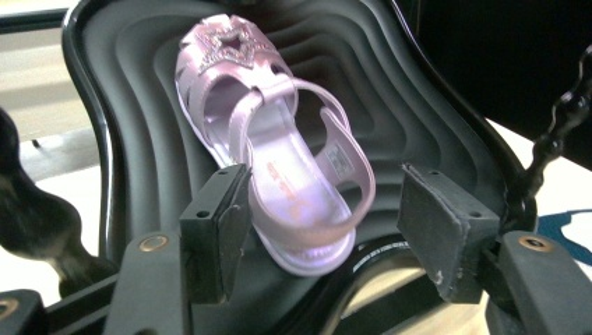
Which of these is closer to the viewer: point <23, 233> or point <126, 187>?
=> Point <23, 233> is nearer.
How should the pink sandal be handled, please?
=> Grip it gently so that the straps and the star decoration aren't bent or scratched.
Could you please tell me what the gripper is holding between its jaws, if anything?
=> Nothing; the jaws are open
If I drew a straight line from point <333, 217> to the spot at pixel <412, 98>, how long would it be?
=> I'd say 13.7cm.
Depth check: is point <6, 249> in front of point <183, 34> from the camera's point of view?
=> Yes
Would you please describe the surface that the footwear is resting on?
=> A black surface with wavy ridges
Estimate how far from the lens the spot at pixel <412, 98> is.
=> The depth is 25.0cm.
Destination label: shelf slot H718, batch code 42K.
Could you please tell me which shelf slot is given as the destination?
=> Shelf slot H718
